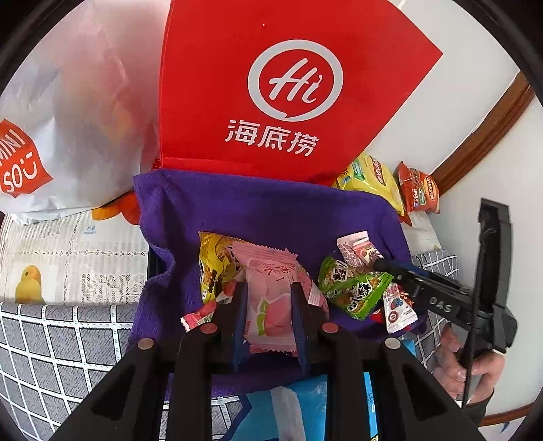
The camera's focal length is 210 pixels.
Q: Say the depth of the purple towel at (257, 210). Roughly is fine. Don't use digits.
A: Ten inches
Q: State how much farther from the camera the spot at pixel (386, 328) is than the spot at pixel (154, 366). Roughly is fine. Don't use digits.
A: Six inches
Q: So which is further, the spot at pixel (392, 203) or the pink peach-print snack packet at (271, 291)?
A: The spot at pixel (392, 203)
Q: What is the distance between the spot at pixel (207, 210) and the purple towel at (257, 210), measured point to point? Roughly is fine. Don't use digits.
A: Two inches
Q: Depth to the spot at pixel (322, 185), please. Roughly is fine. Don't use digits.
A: Ten inches
